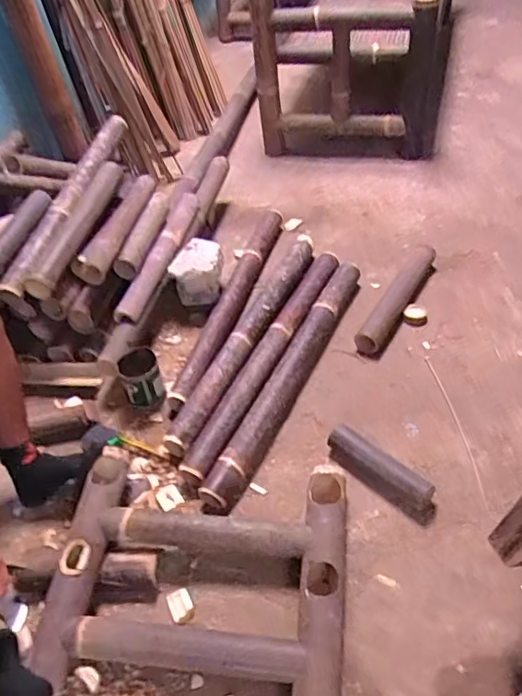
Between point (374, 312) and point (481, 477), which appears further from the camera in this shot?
point (374, 312)

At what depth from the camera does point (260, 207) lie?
6.549 feet

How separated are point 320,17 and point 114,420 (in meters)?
1.57

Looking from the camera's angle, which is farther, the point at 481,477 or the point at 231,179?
the point at 231,179

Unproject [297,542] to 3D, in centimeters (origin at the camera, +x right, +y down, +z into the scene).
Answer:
(6.8, 35.9, 101.7)

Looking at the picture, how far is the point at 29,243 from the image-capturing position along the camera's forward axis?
1387mm

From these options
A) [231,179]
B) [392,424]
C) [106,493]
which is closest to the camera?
[106,493]

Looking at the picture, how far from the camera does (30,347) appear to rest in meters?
1.48

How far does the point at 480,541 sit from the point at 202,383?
701 mm

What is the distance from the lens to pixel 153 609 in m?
1.04

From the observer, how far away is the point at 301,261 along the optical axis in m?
1.68

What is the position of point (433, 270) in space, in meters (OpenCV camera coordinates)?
(0.513, -0.230, 1.683)

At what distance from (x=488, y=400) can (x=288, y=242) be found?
0.80 m

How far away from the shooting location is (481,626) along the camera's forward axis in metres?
0.94

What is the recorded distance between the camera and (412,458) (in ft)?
3.91

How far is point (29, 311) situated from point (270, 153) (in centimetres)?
113.1

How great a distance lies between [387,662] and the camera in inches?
36.50

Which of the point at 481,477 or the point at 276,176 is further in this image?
the point at 276,176

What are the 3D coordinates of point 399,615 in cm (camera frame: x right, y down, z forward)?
(24.7, 47.9, 97.4)

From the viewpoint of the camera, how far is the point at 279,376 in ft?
4.47

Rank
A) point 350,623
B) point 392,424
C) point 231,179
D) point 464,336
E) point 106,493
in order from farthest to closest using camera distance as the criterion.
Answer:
point 231,179, point 464,336, point 392,424, point 106,493, point 350,623

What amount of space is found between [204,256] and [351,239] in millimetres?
516

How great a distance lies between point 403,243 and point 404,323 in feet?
1.33
